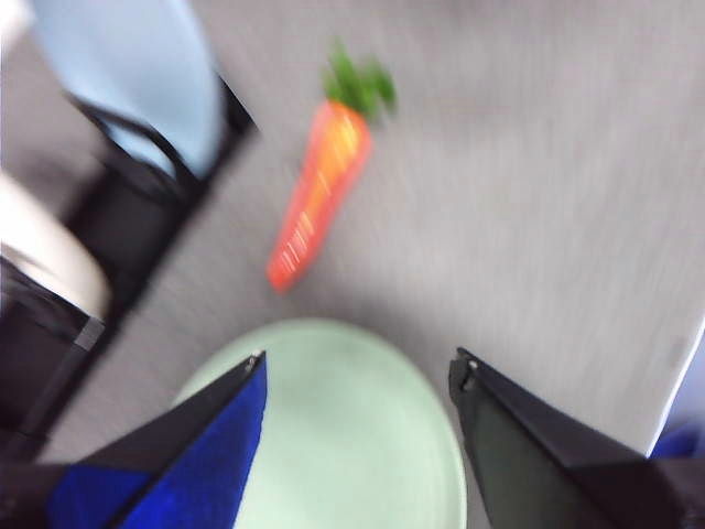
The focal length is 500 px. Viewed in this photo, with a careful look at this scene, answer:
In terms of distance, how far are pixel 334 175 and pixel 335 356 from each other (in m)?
0.14

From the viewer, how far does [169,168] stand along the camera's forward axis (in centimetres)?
41.7

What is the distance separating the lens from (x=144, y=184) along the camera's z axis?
0.43m

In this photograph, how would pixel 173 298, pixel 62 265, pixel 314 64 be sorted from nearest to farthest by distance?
pixel 62 265
pixel 173 298
pixel 314 64

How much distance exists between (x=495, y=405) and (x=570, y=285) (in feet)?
0.80

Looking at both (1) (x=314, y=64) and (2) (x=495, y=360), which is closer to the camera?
(2) (x=495, y=360)

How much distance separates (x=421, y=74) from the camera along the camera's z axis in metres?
0.42

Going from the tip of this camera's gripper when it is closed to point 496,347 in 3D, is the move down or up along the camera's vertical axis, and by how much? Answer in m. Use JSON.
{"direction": "down", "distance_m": 0.026}

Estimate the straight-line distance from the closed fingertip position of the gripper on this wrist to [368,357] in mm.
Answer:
207

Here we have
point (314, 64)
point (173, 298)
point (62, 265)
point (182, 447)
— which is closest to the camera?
point (182, 447)

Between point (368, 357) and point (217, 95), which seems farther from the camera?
point (217, 95)

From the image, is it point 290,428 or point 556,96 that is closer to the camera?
point 290,428

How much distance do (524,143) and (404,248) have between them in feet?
0.38

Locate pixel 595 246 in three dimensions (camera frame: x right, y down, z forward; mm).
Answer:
(151, -12, 324)

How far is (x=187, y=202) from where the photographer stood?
1.387 ft

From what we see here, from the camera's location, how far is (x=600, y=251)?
32.2 centimetres

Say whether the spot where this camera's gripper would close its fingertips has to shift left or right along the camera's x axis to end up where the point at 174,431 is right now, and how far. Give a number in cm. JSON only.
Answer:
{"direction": "left", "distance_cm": 3.2}

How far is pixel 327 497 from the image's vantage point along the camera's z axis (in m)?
0.31

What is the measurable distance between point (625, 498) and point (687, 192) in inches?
12.63

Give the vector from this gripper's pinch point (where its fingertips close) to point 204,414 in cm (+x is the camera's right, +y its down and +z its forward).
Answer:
(-2.9, 0.1, -3.9)

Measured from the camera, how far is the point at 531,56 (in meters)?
0.39

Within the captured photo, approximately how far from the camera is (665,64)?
35.6cm

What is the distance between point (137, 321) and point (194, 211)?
102 millimetres

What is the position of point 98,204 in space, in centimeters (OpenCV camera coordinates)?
(-23.4, -5.4, 44.9)

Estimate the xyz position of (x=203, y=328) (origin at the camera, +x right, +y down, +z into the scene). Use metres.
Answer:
(-0.122, 0.049, 0.388)

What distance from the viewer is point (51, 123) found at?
1.750 feet

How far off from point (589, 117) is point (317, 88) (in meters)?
0.23
